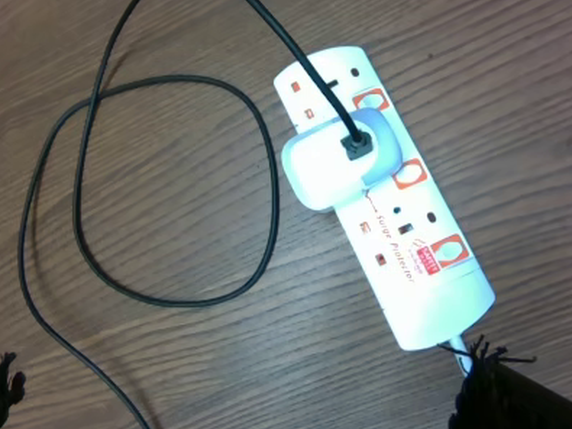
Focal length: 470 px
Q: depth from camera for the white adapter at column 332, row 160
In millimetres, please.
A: 287
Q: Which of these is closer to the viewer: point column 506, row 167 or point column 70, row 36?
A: point column 506, row 167
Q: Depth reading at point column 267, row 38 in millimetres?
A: 364
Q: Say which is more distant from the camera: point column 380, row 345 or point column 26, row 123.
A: point column 26, row 123
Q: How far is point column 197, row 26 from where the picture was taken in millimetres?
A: 377
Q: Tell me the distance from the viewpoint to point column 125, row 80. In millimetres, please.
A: 386
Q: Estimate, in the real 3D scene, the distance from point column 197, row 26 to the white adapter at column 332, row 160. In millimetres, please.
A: 181
